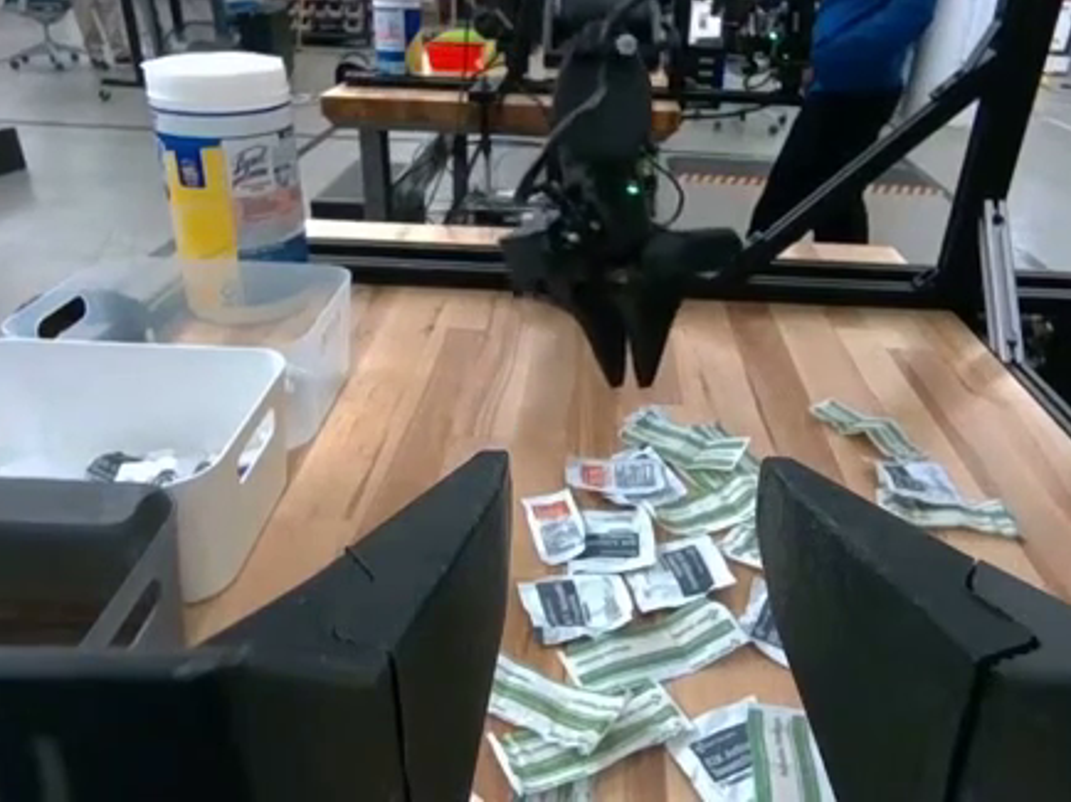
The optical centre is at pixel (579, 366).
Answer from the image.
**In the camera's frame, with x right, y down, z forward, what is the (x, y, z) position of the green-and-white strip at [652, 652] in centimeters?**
(3.7, 13.9, 38.7)

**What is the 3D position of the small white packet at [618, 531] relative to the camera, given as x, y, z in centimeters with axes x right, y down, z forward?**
(2.4, 9.7, 46.3)

